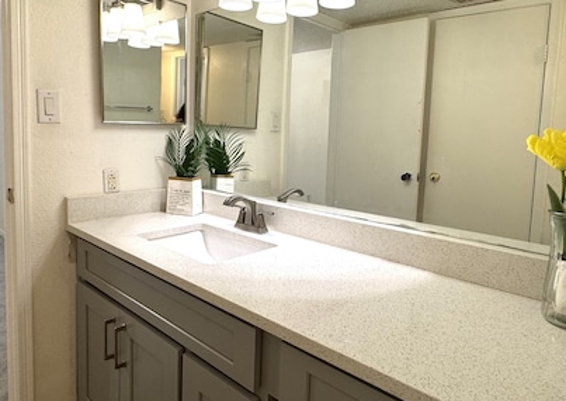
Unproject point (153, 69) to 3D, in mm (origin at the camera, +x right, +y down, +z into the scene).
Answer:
(-554, -554, 1912)

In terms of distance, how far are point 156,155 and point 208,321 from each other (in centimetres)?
109

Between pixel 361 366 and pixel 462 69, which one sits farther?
pixel 462 69

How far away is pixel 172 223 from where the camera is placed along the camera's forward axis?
1.76 meters

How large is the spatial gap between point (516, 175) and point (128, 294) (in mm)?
1135

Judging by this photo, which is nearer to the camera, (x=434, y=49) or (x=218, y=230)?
(x=434, y=49)

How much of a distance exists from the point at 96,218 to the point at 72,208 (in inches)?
4.2

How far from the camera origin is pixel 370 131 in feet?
5.01

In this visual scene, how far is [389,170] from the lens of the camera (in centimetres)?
148

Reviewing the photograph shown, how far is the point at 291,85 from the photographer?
1793mm

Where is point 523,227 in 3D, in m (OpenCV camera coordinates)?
(0.59, 0.07, 1.21)

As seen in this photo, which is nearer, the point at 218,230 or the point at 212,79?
the point at 218,230

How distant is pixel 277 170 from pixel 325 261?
2.03 feet

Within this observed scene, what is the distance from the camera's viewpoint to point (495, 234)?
1244 mm

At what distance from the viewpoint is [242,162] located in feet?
6.54

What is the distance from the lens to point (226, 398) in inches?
40.1

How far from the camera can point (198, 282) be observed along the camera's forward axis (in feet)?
3.54

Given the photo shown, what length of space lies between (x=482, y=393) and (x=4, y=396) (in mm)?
2058

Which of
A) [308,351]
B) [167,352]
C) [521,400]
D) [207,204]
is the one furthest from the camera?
[207,204]

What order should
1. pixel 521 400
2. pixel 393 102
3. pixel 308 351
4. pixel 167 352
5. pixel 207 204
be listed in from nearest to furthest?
pixel 521 400
pixel 308 351
pixel 167 352
pixel 393 102
pixel 207 204

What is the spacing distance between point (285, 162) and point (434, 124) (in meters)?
0.62

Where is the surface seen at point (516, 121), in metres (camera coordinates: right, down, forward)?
(0.58, -0.19, 1.22)

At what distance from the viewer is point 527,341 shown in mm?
873
